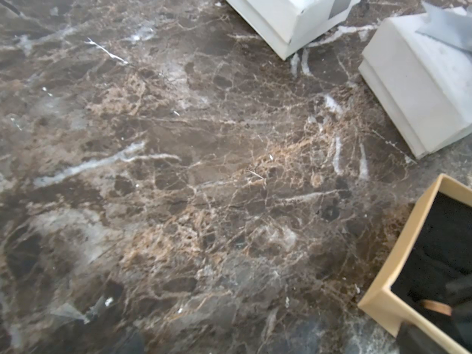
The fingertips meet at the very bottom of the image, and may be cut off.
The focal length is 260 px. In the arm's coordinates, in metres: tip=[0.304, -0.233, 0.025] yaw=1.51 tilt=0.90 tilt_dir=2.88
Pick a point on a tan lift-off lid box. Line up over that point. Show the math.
Tan lift-off lid box: at (385, 304)
Going straight down, the gripper lands at: (260, 335)
Gap right in the image ~ 0.045 m
Gap up in the image ~ 0.011 m
Image right, in the arm's axes = (cos(yaw), sin(yaw)) = (cos(1.51), sin(1.51)) = (0.061, 0.998)
Image up, in the arm's axes = (-sin(yaw), cos(yaw)) = (-0.998, 0.061)
Move = gap right * image right + gap up * image up = 0.045 * (0.061, 0.998) + 0.011 * (-0.998, 0.061) = (-0.008, 0.046) m
New position = tip + move = (0.304, -0.233) + (-0.008, 0.046) = (0.296, -0.187) m
Length of the move = sqrt((-0.008)**2 + 0.046**2) = 0.047 m
Already lined up (within 0.02 m)? 0.047 >= 0.02, so no
